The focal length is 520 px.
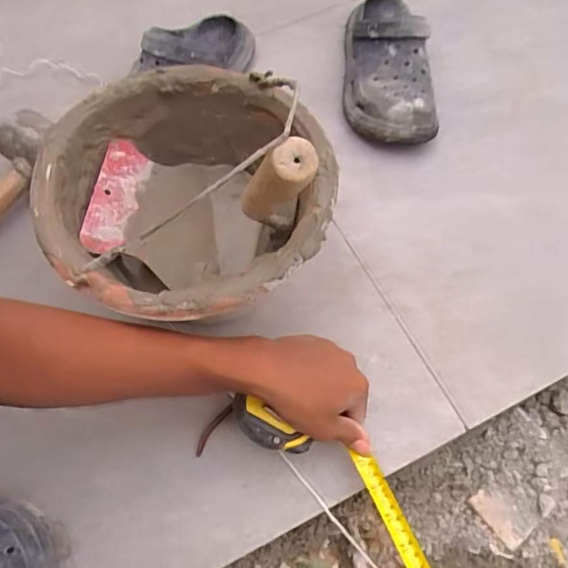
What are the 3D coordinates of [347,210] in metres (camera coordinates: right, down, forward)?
(0.072, -0.084, 0.592)

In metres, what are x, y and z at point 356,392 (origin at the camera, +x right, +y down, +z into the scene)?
(0.060, 0.089, 0.430)

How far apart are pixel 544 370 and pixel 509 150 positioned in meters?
0.279

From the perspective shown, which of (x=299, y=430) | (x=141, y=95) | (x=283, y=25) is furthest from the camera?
(x=283, y=25)

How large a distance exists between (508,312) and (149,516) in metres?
0.400

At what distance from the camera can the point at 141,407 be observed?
0.510 metres

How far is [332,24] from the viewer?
0.728 meters

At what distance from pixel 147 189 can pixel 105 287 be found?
0.146 meters

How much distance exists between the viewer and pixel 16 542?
427 mm

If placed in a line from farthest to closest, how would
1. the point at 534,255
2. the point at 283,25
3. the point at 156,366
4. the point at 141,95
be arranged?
the point at 283,25 → the point at 534,255 → the point at 141,95 → the point at 156,366

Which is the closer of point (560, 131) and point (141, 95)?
point (141, 95)

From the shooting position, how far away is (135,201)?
486 millimetres

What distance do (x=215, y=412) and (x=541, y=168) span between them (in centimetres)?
47.1

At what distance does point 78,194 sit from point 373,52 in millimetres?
378

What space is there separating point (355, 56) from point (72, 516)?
0.588 m

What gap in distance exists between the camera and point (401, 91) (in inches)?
23.61

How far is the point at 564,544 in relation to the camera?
1.626ft

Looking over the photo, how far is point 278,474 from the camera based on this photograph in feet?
1.553

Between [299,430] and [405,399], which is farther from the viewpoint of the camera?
[405,399]

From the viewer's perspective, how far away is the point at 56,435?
1.663 feet

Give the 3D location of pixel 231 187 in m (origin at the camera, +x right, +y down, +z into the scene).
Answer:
(-0.054, -0.100, 0.543)

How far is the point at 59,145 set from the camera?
45.4cm

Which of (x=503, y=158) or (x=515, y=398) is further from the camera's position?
(x=503, y=158)
